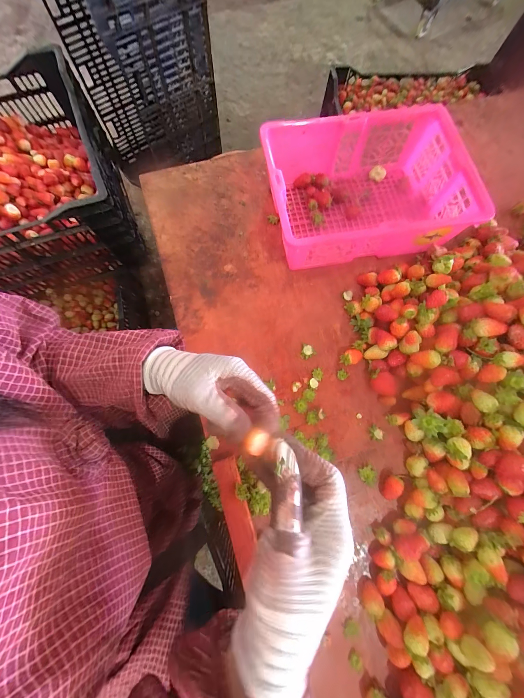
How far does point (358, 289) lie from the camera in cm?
40.5

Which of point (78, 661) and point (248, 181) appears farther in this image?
point (248, 181)

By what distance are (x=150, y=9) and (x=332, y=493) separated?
81.3cm

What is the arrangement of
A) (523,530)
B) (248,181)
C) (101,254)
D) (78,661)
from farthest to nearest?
1. (101,254)
2. (248,181)
3. (523,530)
4. (78,661)

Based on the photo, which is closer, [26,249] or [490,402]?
[490,402]

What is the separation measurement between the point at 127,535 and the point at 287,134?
21.42 inches

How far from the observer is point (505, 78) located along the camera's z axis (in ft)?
3.111

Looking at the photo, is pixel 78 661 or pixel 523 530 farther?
pixel 523 530

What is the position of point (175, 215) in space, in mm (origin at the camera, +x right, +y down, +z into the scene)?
(-146, -225, 441)

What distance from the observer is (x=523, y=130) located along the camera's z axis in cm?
54.1

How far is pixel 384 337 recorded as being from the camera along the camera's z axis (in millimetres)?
348

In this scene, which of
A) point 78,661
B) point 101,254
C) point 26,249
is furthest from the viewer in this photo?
point 101,254

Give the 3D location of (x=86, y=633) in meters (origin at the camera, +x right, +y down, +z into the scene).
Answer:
(-0.129, 0.210, 0.193)

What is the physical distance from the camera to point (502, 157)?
50.9 cm

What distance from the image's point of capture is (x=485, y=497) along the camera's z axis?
299mm

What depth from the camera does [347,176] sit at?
463 mm

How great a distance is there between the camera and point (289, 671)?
0.502 ft

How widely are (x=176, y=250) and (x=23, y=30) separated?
79.35 inches

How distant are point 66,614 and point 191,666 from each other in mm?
101

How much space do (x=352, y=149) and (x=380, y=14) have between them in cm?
168.7

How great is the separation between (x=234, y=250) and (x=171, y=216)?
0.413ft

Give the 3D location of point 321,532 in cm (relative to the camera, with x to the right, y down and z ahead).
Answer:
(4.1, 12.6, 17.9)

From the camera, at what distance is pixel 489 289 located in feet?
1.097
